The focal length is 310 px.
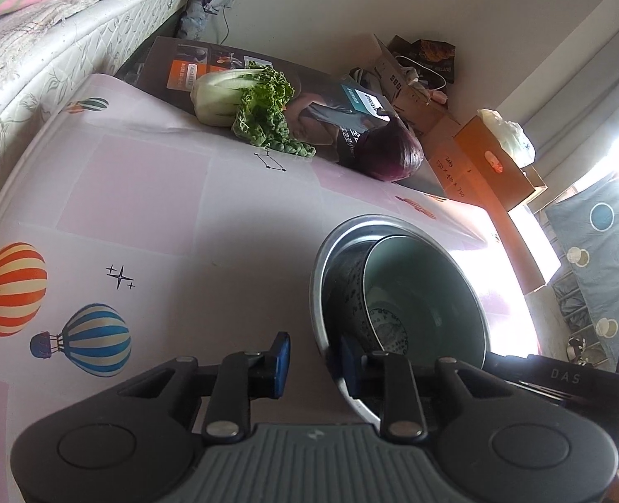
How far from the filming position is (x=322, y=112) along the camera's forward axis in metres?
0.49

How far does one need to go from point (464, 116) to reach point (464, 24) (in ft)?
1.99

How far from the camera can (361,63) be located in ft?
4.75

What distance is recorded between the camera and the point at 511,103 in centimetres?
105.8

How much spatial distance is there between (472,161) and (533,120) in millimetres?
685

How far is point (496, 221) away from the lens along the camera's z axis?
83.0cm

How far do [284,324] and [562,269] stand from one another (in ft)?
8.45

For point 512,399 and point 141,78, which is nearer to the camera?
point 512,399

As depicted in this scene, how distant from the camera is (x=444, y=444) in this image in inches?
1.95

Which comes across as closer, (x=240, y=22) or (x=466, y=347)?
(x=466, y=347)

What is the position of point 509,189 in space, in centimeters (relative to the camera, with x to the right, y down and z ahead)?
(59.6, -19.2, 77.5)

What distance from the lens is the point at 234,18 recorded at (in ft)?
3.84

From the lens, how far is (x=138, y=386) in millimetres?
73

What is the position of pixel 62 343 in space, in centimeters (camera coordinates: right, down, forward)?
(-13.7, 4.8, 12.5)

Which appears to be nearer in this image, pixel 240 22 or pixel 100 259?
pixel 100 259

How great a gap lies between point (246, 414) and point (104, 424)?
0.04 meters

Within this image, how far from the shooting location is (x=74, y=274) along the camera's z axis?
148 millimetres

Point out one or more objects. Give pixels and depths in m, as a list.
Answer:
- larger steel bowl (322, 283): 0.167 m
- red cabbage (390, 150): 0.391 m
- green leafy cabbage (245, 100): 0.302 m
- flat printed box (312, 96): 0.509 m
- pale green ceramic bowl (424, 291): 0.217 m
- pink-and-white balloon-print cloth (154, 200): 0.202 m
